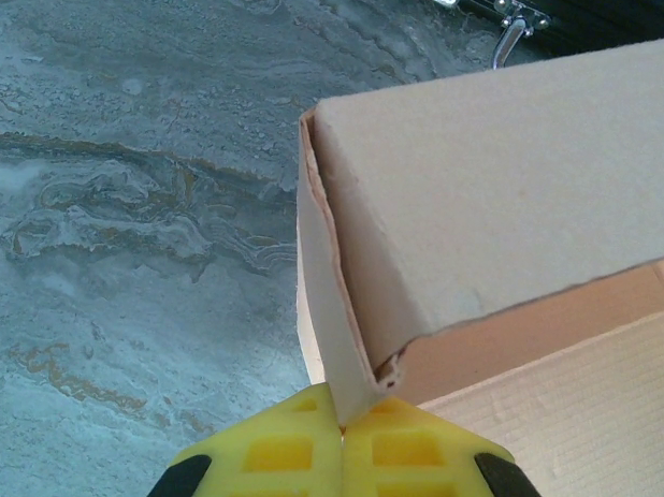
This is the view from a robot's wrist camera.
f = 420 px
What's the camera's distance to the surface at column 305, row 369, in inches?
9.0

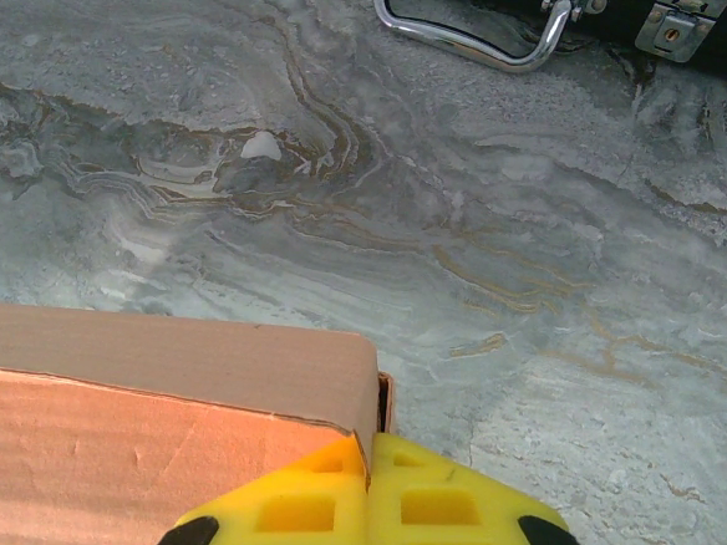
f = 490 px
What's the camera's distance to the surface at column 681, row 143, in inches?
9.1

